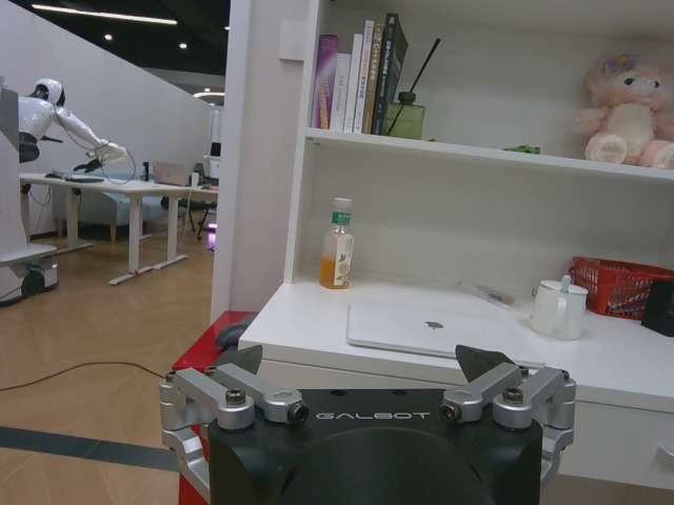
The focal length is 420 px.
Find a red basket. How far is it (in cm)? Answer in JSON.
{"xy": [620, 285], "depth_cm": 95.4}
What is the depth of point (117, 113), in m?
4.953
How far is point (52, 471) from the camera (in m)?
1.297
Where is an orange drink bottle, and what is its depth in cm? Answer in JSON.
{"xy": [335, 245], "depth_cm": 92.0}
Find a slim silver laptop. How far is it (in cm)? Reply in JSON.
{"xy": [431, 329], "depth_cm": 71.2}
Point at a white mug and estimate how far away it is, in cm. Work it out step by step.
Position in the image: (557, 307)
Opposite edges: (552, 337), (567, 276)
Span in the image = sqrt((567 - 552)^2 + (337 - 276)^2) = 63 px
Physical span ≈ 12.1 cm
Depth = focal length * physical span / span in the image = 420 * 12.1 / 63 = 80.7 cm
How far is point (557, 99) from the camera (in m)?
1.055
